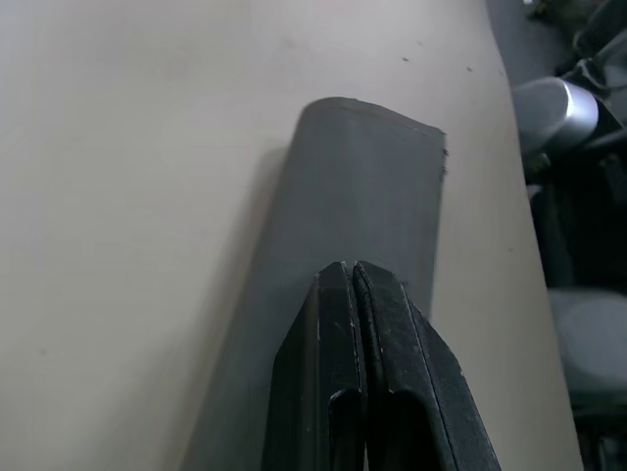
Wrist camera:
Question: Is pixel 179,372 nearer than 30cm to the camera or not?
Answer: yes

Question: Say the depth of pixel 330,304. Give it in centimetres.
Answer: approx. 7.1cm

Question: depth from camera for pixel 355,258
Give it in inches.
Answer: approx. 4.3in

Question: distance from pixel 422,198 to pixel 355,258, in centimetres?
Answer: approx. 3.4cm

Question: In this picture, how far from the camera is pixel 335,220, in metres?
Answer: approx. 0.111m

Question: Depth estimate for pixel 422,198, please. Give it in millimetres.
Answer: approx. 124mm

